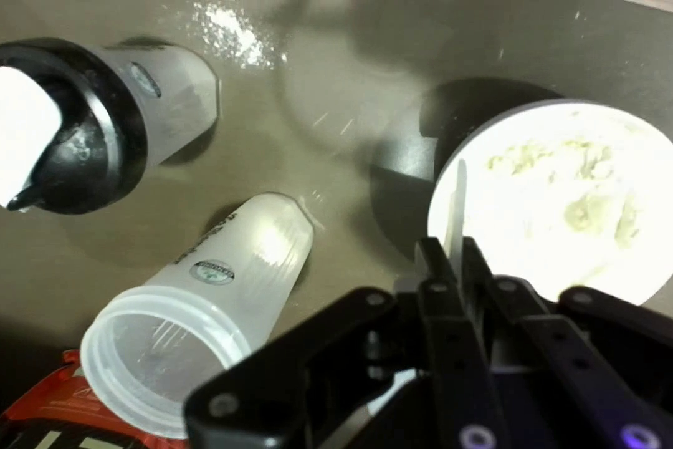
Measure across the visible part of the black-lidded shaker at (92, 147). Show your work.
True span ≈ 8.8 cm
Endpoints: (92, 47), (92, 211)
Apparent span = 211 - 47 = 164 px
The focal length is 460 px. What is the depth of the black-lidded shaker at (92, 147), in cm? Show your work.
Depth = focal length × true span / apparent span = 460 × 8.8 / 164 = 24.7 cm
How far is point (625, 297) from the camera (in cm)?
31.4
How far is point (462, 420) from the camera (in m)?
0.072
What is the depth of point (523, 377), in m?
0.094
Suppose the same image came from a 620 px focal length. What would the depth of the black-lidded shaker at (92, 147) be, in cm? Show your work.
Depth = focal length × true span / apparent span = 620 × 8.8 / 164 = 33.3 cm
